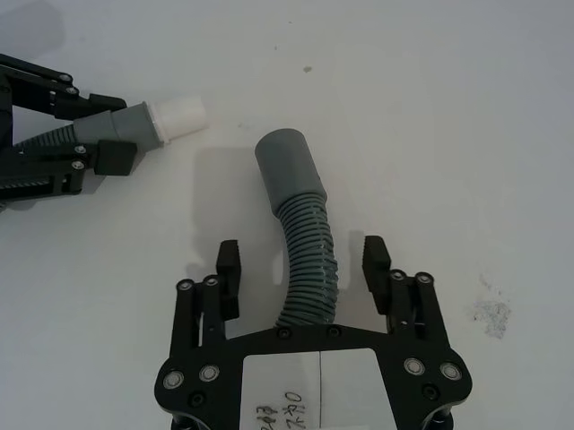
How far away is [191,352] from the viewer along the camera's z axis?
108 millimetres

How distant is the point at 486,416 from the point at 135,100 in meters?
0.223

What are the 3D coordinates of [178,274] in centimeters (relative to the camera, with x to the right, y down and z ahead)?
(-5.0, 2.7, 15.9)

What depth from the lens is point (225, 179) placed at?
17.5 centimetres

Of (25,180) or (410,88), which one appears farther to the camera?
(410,88)

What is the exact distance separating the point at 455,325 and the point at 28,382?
0.589ft

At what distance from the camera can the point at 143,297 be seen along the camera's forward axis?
0.159 metres

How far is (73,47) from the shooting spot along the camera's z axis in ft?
0.709

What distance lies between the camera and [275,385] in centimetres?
9.6

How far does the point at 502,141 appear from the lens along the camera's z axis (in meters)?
0.172

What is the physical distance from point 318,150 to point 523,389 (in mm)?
130

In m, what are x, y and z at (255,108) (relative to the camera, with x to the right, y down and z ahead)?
(-0.018, -0.057, 0.189)

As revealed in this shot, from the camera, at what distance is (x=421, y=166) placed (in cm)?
16.9

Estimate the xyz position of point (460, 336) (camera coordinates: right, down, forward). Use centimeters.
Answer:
(6.8, 4.8, 13.8)

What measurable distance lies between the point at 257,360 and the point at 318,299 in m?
0.049

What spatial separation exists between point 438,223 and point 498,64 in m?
0.108

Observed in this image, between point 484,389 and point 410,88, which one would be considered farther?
point 410,88

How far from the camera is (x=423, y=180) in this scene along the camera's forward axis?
0.544 feet

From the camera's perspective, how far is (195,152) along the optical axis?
0.182 meters

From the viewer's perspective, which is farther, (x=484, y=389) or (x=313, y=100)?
(x=313, y=100)

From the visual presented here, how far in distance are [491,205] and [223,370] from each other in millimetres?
134
